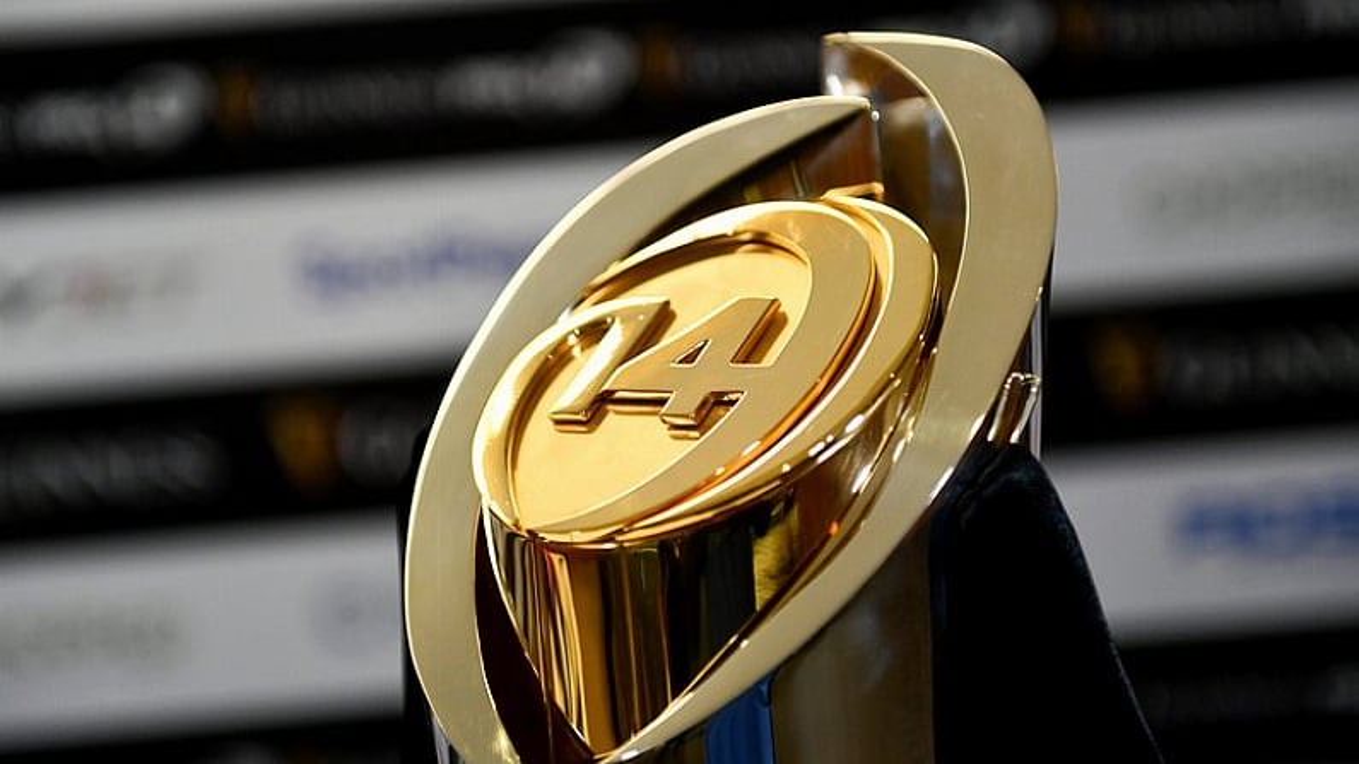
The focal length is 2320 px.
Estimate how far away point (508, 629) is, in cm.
69.1
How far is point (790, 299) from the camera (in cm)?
69.1
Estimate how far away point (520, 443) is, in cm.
69.0
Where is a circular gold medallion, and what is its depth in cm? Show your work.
Location: (703, 368)
Edge pixels: (484, 498), (922, 235)
Apparent span = sqrt((922 - 484)^2 + (498 - 235)^2) = 511 px
Real span ≈ 15.0 cm
Distance from the camera = focal length * real span / apparent span = 2320 * 15.0 / 511 = 68.1 cm
